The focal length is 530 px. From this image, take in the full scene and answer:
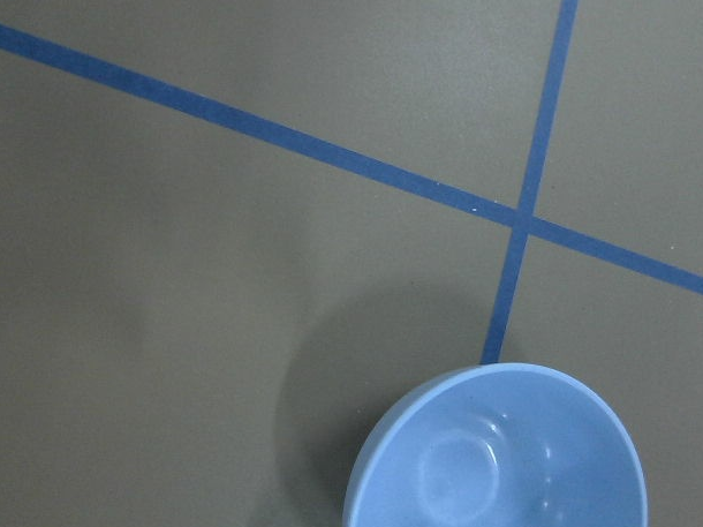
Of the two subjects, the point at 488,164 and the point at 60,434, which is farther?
the point at 488,164

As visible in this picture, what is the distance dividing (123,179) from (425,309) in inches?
6.01

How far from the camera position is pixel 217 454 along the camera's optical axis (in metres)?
0.24

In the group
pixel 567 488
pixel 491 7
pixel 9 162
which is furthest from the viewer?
pixel 491 7

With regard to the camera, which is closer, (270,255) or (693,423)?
(270,255)

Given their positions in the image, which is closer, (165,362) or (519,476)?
(165,362)

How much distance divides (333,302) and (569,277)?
0.13 meters

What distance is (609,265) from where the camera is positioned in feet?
0.98

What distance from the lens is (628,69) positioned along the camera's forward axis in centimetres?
30.3

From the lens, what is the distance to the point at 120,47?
9.04 inches

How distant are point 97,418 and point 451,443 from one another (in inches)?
6.30

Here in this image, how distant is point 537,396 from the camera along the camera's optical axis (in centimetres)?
23.7

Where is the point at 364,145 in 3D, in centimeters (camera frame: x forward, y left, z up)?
(26.0, -0.6, 5.7)

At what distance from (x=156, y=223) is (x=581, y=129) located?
0.745 ft

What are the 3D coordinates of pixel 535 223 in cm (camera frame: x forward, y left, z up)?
(28.6, -9.8, 2.2)

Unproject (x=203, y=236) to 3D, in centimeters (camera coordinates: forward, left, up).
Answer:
(23.9, 6.6, 1.2)

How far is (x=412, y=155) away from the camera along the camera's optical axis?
26.6 cm

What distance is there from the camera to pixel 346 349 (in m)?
0.26

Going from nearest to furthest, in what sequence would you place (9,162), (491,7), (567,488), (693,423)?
(9,162) < (567,488) < (491,7) < (693,423)

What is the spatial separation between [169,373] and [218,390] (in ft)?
0.07

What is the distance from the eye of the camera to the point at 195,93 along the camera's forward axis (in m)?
0.24

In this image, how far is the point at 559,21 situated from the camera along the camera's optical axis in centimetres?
29.0

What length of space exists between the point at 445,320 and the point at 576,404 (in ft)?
0.23
